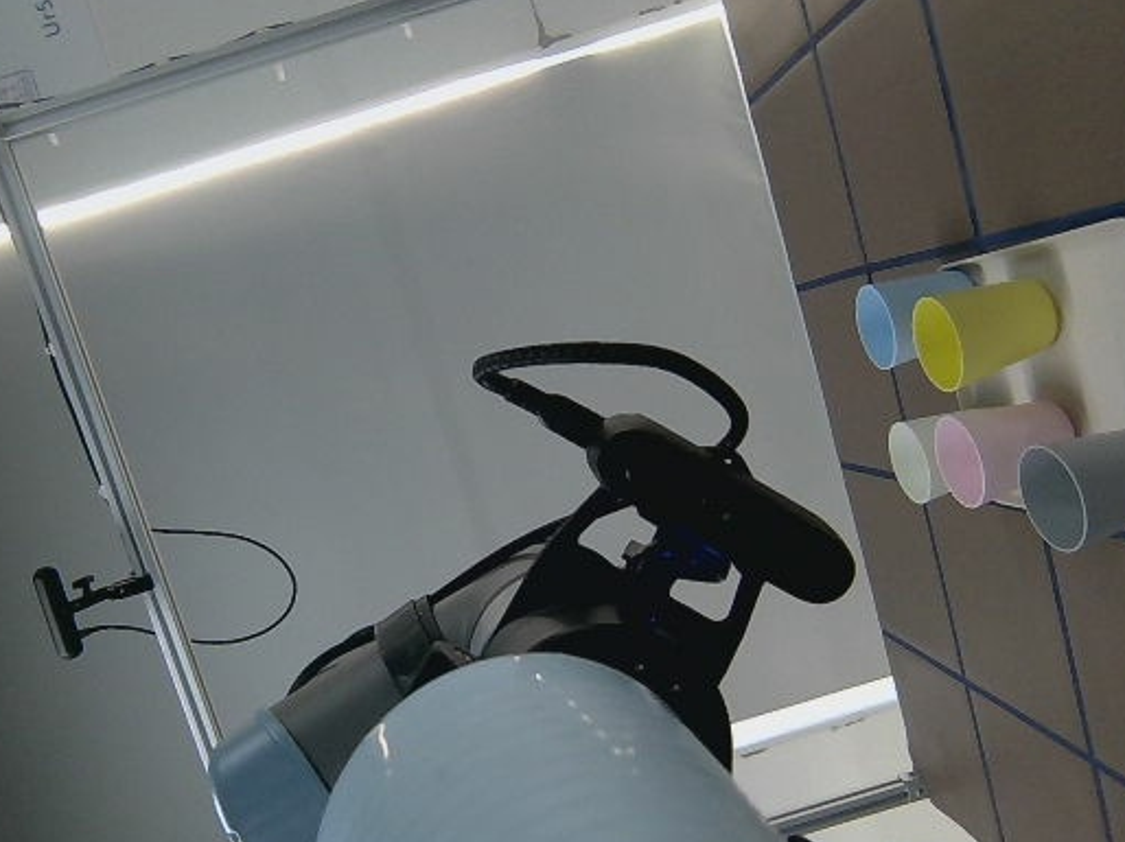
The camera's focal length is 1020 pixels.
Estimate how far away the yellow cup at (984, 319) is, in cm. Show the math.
Actual span ≈ 6.6 cm
Endpoints: (978, 286), (995, 372)
Span in pixels = √((995 − 978)² + (372 − 286)²) = 88 px
Depth = focal length × actual span / span in pixels = 1020 × 6.6 / 88 = 76.5 cm
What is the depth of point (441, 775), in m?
0.163
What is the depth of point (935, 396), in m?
1.010
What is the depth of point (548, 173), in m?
2.350
